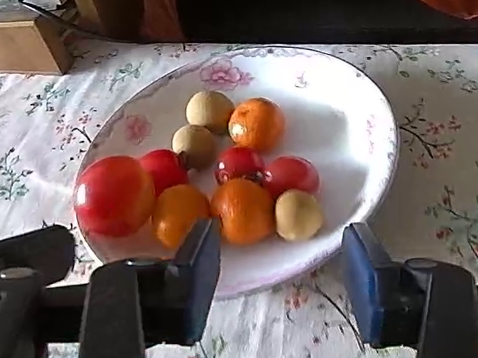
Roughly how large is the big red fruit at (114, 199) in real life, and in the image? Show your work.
True span ≈ 4.2 cm
Edges: (114, 156), (114, 236)
Apparent span = 236 - 156 = 80 px
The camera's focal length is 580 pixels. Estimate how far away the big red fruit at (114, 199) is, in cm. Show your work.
Depth = focal length · true span / apparent span = 580 · 4.2 / 80 = 30.4 cm
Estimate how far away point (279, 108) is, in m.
0.36
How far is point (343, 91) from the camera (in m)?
0.34
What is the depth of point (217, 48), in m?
0.45
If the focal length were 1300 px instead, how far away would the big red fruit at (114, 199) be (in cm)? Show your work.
Depth = focal length · true span / apparent span = 1300 · 4.2 / 80 = 68.2 cm
